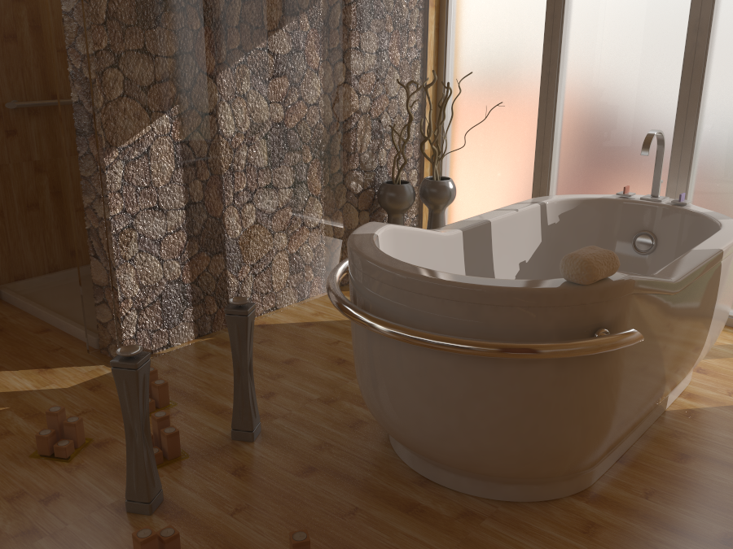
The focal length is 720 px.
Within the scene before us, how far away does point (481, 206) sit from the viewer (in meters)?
4.12

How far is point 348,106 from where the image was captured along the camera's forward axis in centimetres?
354

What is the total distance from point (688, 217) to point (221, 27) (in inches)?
80.8

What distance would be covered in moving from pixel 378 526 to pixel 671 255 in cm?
181

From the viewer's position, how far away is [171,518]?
1.98 metres

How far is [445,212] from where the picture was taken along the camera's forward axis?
4291 millimetres

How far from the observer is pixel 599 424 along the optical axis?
1.92m

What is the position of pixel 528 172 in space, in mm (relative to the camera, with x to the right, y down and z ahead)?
(871, -546, 3874)

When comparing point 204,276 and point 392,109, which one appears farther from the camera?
point 392,109

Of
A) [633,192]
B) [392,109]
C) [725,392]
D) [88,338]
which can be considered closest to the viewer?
[725,392]

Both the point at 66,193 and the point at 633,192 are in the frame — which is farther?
the point at 66,193

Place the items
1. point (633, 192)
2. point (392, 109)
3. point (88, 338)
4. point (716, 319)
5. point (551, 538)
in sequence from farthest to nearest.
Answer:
point (392, 109) → point (633, 192) → point (88, 338) → point (716, 319) → point (551, 538)

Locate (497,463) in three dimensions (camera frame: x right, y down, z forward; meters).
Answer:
(0.35, 0.50, 1.92)

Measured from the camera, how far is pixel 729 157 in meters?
3.22

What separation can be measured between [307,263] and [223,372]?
0.88 m

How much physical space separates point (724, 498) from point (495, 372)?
86 centimetres

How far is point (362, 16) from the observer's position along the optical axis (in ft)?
11.5

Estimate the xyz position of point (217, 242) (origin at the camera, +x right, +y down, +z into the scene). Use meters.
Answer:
(-0.64, -0.14, 3.10)

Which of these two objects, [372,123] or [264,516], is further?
[372,123]

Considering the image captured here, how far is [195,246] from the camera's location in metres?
3.01

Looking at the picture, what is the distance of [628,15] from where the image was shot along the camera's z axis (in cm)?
335

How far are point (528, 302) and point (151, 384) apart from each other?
58.1 inches

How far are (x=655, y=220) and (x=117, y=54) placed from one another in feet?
7.41
